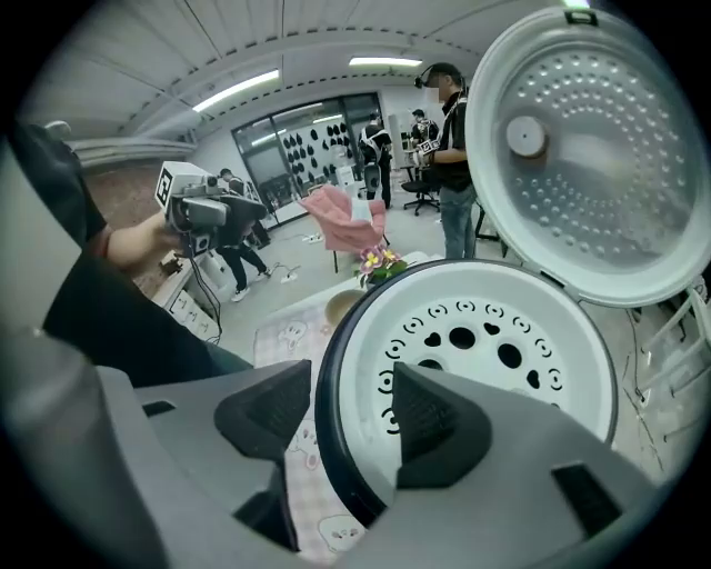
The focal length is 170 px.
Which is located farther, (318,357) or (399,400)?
(318,357)

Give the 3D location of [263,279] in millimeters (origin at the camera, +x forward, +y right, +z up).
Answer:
(2333, -1358, 52)

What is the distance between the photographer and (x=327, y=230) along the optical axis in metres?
1.542

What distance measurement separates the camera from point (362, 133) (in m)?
2.020

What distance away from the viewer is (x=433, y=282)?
17.5 centimetres

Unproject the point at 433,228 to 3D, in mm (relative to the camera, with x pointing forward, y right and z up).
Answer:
(2111, 1073, 744)

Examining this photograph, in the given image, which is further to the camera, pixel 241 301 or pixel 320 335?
pixel 241 301

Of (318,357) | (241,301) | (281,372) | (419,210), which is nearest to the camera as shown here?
(281,372)

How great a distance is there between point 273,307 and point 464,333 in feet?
6.496

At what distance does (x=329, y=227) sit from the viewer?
149.9 cm

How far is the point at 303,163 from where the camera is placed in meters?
3.429

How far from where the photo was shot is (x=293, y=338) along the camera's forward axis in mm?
428

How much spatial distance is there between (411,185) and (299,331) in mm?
2983

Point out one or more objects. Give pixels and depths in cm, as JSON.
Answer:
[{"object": "tray", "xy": [489, 346], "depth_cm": 13.1}]

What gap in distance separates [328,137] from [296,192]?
5.112 feet

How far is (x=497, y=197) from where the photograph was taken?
0.146 metres

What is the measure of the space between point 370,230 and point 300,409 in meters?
1.461

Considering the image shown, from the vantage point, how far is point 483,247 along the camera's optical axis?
1.602 metres
